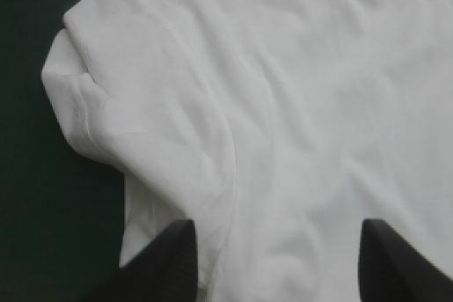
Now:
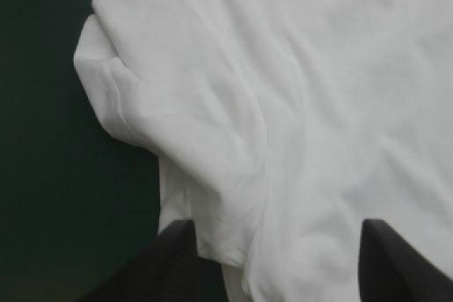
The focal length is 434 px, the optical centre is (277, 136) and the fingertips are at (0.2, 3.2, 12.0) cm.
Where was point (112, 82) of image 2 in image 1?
[80, 98]
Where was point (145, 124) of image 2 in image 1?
[112, 142]
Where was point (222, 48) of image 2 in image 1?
[194, 68]
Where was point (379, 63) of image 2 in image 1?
[347, 88]
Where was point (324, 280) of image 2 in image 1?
[287, 301]
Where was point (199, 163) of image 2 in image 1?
[165, 182]
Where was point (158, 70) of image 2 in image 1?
[129, 88]
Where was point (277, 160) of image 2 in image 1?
[245, 181]
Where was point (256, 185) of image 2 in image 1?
[223, 205]
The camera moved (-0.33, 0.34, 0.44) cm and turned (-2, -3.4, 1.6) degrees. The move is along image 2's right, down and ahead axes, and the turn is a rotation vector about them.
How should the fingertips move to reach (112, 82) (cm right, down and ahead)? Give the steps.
Match in image 1: (80, 98)
Lens distortion: small
Corrected for the turn = (80, 98) rotated by (2, 3.4, -1.6) degrees = (109, 89)
Disparity in y = 89 - 82 = 7 px, too small to triangulate
Estimated depth ≈ 25.6 cm
Right of the camera = (x - centre x) · depth / focal length = (112 - 277) · 25.6 / 434 = -9.7 cm
Down from the camera = (y - centre y) · depth / focal length = (82 - 136) · 25.6 / 434 = -3.2 cm
From the fingertips = (right, down, depth) - fingertips = (-9.7, -3.2, 25.6) - (0.2, 3.2, 12.0) = (-9.9, -6.4, 13.6) cm
Would the fingertips close on that exact spot? no
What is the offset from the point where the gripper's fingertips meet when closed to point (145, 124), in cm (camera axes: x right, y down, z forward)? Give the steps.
Match in image 1: (112, 142)
Lens distortion: small
Corrected for the turn = (112, 142) rotated by (2, 3.4, -1.6) degrees = (141, 131)
Disparity in y = 131 - 124 = 7 px, too small to triangulate
Estimated depth ≈ 24.1 cm
Right of the camera = (x - centre x) · depth / focal length = (145 - 277) · 24.1 / 434 = -7.3 cm
Down from the camera = (y - centre y) · depth / focal length = (124 - 136) · 24.1 / 434 = -0.7 cm
From the fingertips = (right, down, depth) - fingertips = (-7.3, -0.7, 24.1) - (0.2, 3.2, 12.0) = (-7.5, -3.9, 12.1) cm
Would the fingertips close on that exact spot? no
